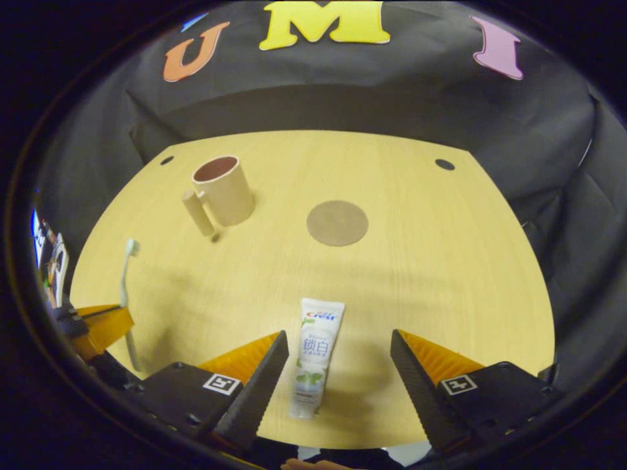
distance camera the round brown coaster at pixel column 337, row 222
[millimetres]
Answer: 310 mm
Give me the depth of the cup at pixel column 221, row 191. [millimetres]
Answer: 267 mm
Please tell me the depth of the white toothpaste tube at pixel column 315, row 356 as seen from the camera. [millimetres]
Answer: 165 mm
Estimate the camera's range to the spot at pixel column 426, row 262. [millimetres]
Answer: 252 mm
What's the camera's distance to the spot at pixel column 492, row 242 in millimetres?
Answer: 259 mm
